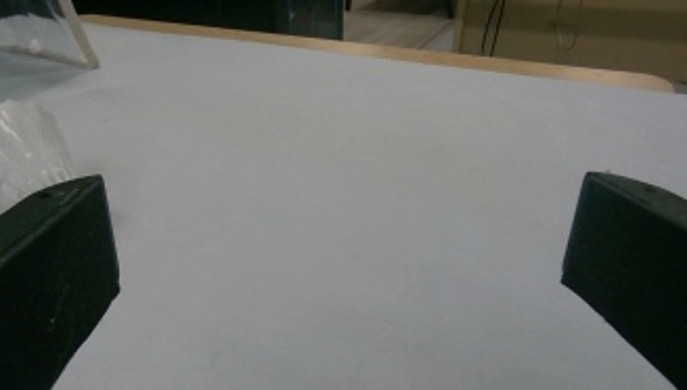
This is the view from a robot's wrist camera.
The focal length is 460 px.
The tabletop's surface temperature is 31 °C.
Tell me the distance between the camera and point (528,256).

20.9 centimeters

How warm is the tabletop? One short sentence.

The tabletop is at 31 °C.

Tell me how far into the scene the spot at pixel (5,152) sits, measured from the camera.

20.8 centimeters

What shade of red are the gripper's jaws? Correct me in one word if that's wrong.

Black

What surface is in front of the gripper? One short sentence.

It is a white tabletop with a wood-coloured edge.

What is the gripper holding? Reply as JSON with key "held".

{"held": null}

Depth of point (403,122) from the viewer?

32.2 centimeters

